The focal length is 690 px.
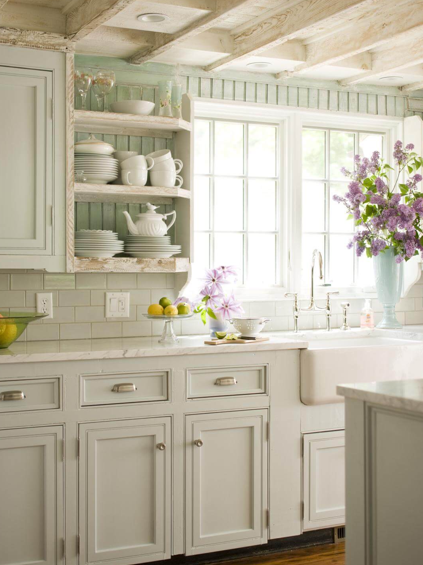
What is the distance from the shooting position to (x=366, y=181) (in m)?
3.72

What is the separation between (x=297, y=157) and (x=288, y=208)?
288 mm

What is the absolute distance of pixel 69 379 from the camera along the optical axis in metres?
2.71

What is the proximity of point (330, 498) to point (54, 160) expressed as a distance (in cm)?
196

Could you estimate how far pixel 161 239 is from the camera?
128 inches

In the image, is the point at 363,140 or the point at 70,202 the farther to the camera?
the point at 363,140

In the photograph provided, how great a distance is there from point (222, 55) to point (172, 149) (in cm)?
52

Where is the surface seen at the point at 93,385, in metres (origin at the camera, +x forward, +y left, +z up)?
(2.75, 0.48, -0.41)

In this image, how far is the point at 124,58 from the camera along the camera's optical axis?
3.40 m

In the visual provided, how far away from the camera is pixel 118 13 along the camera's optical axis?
9.12 feet

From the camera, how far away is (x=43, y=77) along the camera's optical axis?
2940 mm

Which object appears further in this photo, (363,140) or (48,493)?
(363,140)

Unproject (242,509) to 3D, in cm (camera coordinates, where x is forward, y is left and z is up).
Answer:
(299, -13, -99)

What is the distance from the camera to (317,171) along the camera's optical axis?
3.97m

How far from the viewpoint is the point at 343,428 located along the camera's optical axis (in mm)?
3171

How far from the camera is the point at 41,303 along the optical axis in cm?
323

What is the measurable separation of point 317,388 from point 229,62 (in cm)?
162

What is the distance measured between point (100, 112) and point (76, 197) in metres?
0.43

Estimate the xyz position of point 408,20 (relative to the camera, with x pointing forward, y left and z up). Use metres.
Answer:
(2.91, -0.84, 1.11)

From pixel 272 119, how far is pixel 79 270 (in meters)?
1.47

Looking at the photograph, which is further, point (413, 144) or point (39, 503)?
point (413, 144)
